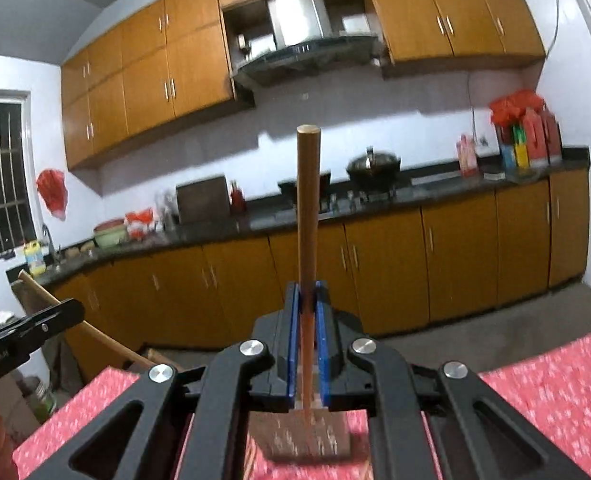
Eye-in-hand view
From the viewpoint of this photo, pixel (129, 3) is 1.44m away.
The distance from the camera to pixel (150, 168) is 2.11m.
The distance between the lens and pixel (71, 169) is 1.90m.
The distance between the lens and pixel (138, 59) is 1.52m.
